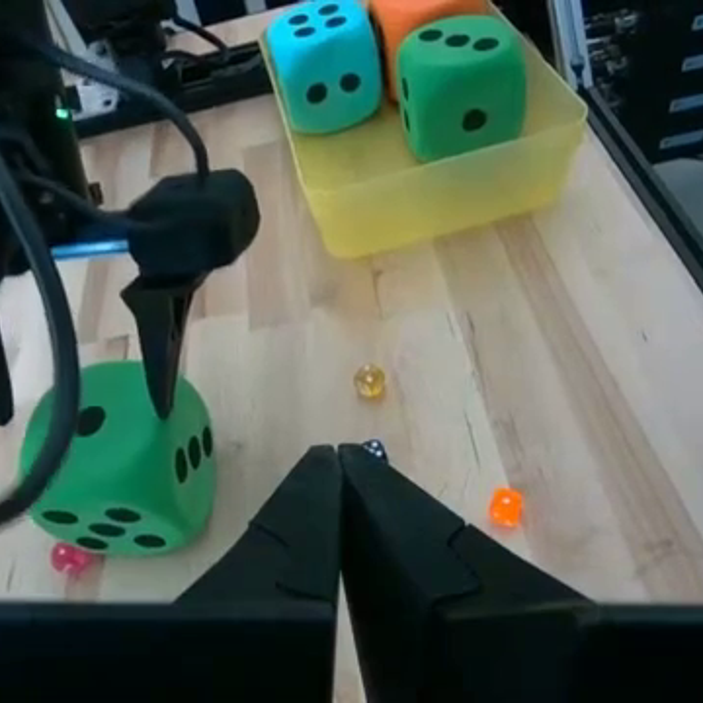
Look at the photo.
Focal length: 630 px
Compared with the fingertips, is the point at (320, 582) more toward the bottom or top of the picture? The point at (320, 582) is nearer the bottom of the picture than the fingertips.
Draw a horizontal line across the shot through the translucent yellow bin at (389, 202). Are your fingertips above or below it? The fingertips appear below the translucent yellow bin at (389, 202) in the shot.
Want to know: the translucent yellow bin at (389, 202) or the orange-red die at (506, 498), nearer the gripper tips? Looks like the orange-red die.
